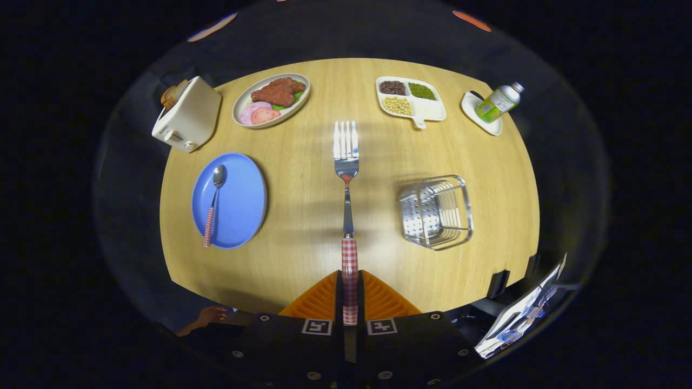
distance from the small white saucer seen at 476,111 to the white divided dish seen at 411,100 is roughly 19.6 centimeters
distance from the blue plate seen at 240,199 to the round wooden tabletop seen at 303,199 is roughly 13.3 centimeters
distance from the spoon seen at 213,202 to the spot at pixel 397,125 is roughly 41.8 centimeters
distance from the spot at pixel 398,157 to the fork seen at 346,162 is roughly 18.2 centimeters
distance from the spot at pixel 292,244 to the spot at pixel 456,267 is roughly 31.7 centimeters
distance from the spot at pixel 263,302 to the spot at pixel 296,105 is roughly 48.0 centimeters
